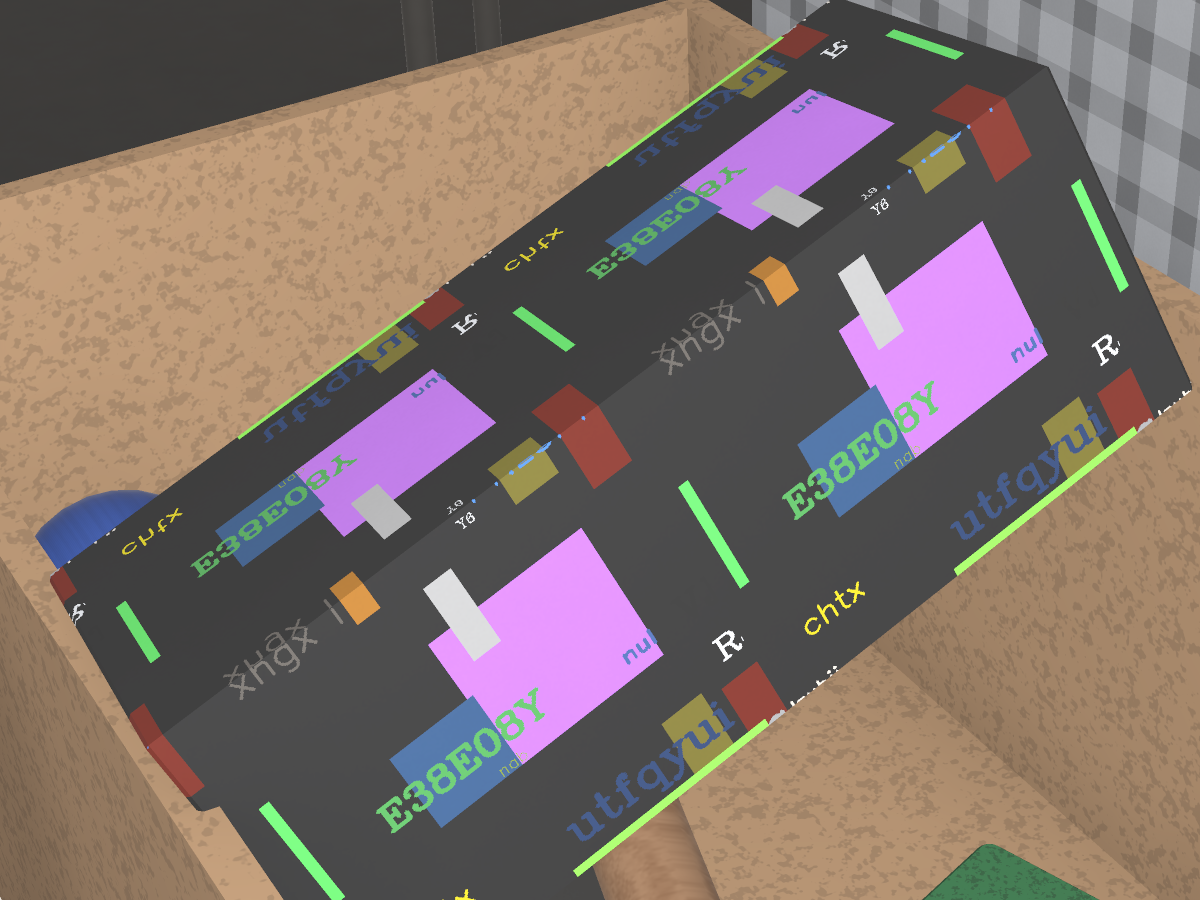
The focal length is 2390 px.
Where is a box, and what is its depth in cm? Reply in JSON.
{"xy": [636, 473], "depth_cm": 41.9}
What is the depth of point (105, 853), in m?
0.471
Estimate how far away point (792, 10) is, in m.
1.055
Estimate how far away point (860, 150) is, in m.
0.436
